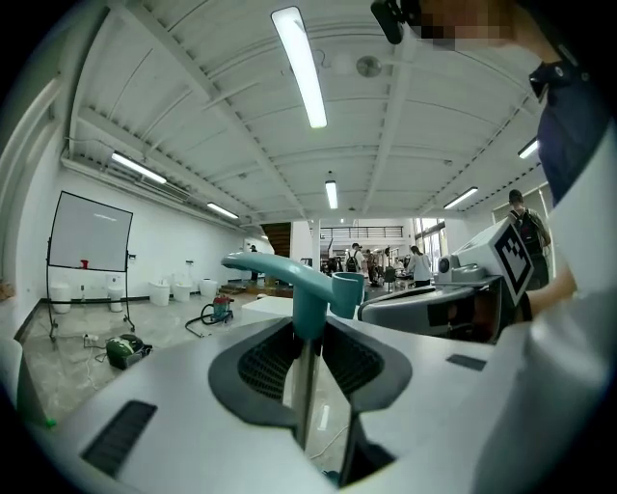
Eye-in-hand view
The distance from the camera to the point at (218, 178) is 2.82 meters.
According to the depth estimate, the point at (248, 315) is 1.57 meters from the camera.
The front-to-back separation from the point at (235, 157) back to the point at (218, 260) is 2.85 meters.
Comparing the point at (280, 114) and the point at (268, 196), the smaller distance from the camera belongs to the point at (280, 114).
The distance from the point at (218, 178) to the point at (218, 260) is 3.45 meters.
